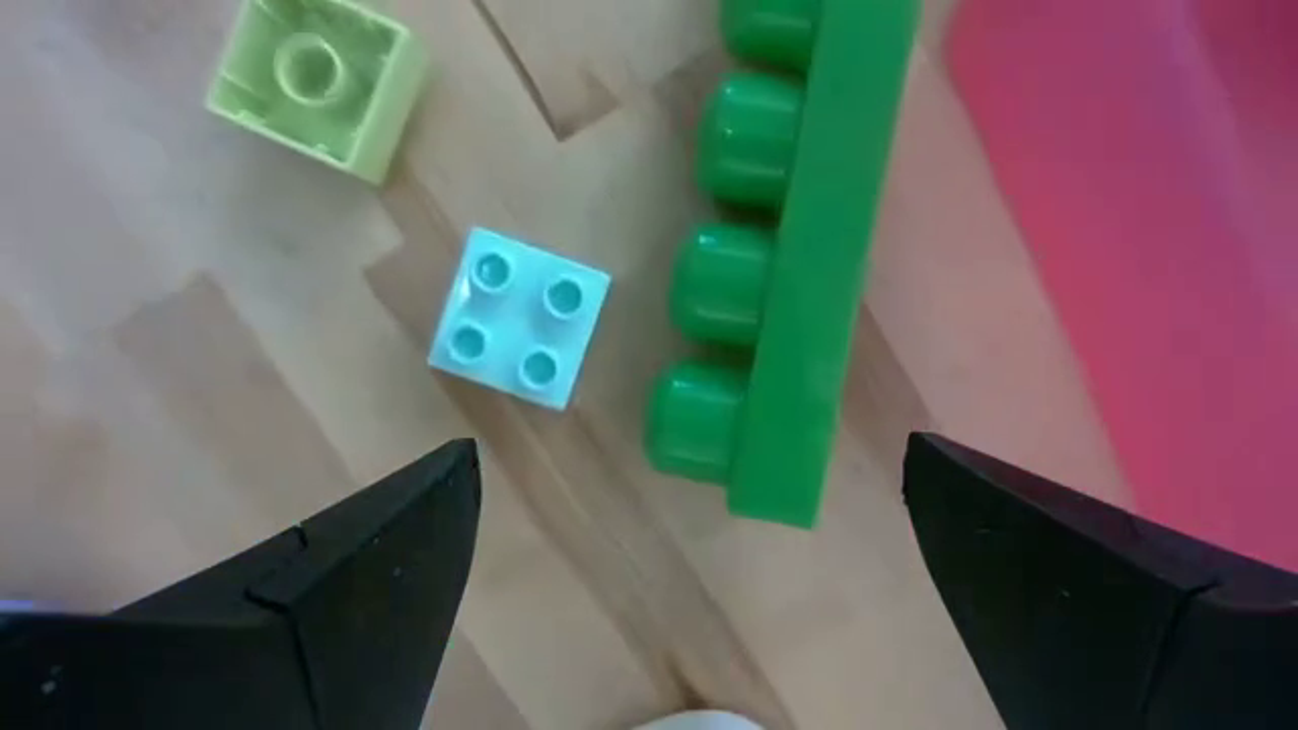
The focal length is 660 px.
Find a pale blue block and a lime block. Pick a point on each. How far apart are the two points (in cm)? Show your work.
Pale blue block: pixel (518, 319), depth ≈ 14.3 cm
Lime block: pixel (315, 71), depth ≈ 13.5 cm
Gap across the image ≈ 6.5 cm
Depth gap = 14.3 − 13.5 = 0.8 cm
Total distance = √(gap across the image² + depth gap²) = √(6.5² + 0.8²) = 6.5 cm
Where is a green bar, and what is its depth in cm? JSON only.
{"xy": [781, 244], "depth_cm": 13.4}
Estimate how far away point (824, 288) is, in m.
0.134
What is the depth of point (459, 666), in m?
0.169
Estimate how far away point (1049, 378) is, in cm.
16.9
